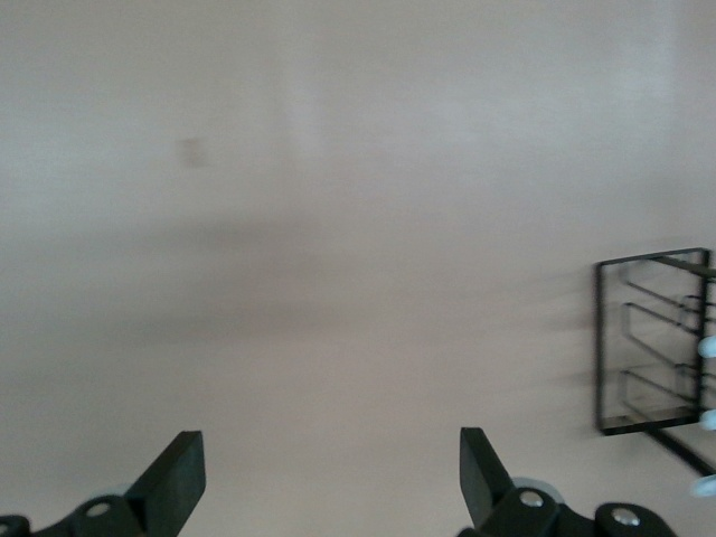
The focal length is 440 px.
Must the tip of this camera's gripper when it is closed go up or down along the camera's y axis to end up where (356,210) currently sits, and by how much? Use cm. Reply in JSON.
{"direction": "up", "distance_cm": 13.0}

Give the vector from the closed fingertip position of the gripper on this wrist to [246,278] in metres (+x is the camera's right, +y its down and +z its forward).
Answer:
(-0.118, -0.057, 0.319)

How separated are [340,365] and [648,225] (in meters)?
0.389

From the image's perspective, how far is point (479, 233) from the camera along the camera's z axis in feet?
1.589

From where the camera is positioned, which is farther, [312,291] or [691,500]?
[691,500]

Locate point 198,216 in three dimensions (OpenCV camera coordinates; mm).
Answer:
(-175, -61, 465)

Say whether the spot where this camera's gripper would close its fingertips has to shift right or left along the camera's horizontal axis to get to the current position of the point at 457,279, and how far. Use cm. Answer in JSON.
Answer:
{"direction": "right", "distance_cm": 11.9}

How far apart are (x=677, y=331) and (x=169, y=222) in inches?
23.97

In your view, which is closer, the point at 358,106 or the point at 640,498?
the point at 358,106

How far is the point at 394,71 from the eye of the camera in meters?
0.440

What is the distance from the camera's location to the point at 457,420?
53.8cm

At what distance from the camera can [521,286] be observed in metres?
0.501

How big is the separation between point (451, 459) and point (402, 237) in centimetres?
29.4

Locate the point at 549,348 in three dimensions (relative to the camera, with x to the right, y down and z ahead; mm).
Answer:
(228, 91, 522)

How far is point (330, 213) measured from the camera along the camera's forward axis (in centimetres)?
47.1

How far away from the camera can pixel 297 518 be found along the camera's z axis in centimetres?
56.1

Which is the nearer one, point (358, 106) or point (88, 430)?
point (358, 106)

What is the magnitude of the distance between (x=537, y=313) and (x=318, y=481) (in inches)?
13.51

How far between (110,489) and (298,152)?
0.476 meters

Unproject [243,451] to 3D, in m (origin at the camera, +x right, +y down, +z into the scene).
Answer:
(-0.146, 0.220, 0.534)

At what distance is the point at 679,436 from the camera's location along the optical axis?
55.7 cm

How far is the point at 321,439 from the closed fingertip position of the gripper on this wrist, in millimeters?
399

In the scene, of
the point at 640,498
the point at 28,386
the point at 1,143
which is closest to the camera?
the point at 1,143

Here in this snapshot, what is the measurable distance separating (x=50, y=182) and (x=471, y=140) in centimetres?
44.5

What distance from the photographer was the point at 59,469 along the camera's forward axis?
1.734ft

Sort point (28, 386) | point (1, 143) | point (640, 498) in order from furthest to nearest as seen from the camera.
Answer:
point (640, 498)
point (28, 386)
point (1, 143)

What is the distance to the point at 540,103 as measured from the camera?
45.4cm
